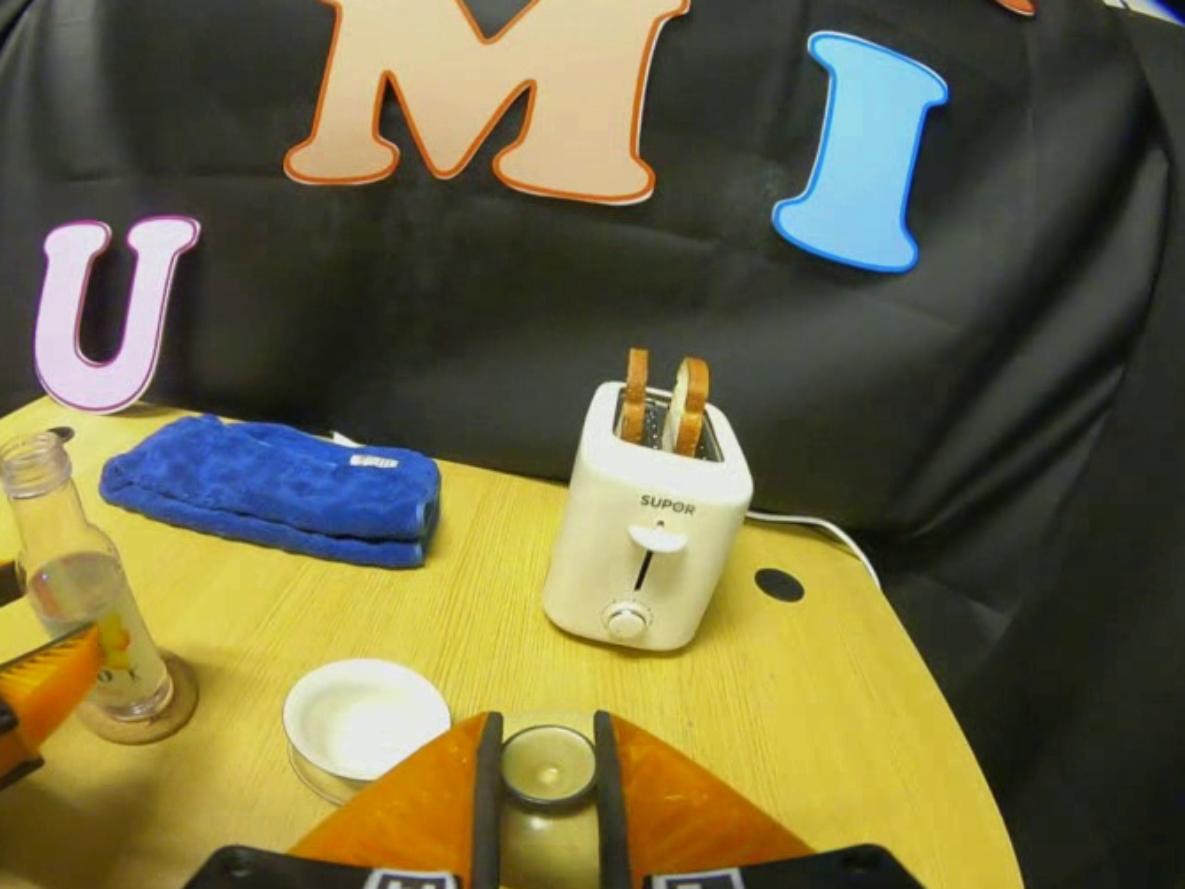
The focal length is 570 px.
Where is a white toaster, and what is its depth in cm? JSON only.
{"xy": [658, 503], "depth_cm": 36.5}
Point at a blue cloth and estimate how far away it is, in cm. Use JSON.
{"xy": [247, 482], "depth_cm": 49.8}
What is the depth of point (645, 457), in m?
0.39
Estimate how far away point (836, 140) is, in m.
0.42
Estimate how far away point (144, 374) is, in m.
0.62
